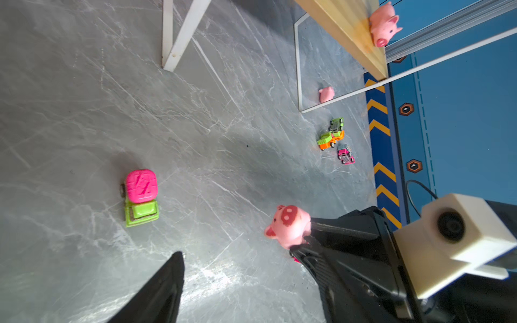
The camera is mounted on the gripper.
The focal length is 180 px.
the pink-green truck at 140,197 left/right of gripper: left
the pink-green truck at 140,197 along-axis offset from fingertips: 74 millimeters
